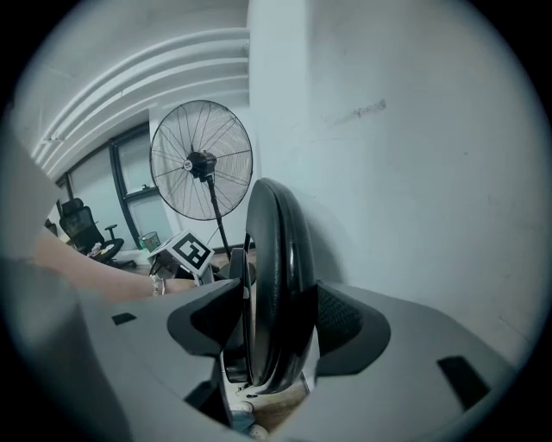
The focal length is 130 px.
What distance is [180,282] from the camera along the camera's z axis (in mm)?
171

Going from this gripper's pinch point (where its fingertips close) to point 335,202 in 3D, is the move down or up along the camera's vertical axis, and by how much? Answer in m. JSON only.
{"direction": "up", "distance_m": 0.073}

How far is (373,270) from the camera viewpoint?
0.102 meters

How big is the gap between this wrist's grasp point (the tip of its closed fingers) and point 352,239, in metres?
0.096

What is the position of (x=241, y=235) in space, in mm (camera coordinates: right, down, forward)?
(-423, 192, 1517)

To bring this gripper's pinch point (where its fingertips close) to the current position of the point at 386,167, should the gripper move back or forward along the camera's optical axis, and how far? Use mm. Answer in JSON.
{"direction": "back", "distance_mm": 29}

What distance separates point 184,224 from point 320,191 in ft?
5.231

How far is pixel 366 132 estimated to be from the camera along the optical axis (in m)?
0.085

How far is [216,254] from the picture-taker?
152.2 centimetres

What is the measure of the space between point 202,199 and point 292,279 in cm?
96.5

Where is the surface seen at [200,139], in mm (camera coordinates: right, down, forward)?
(-479, -501, 681)

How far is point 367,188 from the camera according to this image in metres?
0.100

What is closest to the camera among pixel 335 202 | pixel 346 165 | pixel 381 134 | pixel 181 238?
pixel 381 134

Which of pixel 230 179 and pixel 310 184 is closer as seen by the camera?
pixel 310 184

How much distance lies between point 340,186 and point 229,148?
0.749m

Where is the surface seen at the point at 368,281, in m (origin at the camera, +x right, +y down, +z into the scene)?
(0.092, 0.063, 0.108)

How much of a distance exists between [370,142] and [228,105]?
148.3cm

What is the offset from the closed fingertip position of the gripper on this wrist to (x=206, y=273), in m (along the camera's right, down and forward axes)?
(-0.102, 0.031, 0.074)

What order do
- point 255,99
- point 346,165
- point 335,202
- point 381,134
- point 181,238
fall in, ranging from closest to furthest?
1. point 381,134
2. point 346,165
3. point 335,202
4. point 181,238
5. point 255,99

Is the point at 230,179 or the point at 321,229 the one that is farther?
the point at 230,179

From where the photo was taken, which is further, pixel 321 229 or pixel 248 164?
pixel 248 164

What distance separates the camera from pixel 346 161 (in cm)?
11.9

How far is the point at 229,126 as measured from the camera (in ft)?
2.044

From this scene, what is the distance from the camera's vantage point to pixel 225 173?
76.7 centimetres

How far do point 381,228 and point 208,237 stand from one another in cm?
162.4

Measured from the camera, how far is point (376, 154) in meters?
0.083

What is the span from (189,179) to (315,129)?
36.18 inches
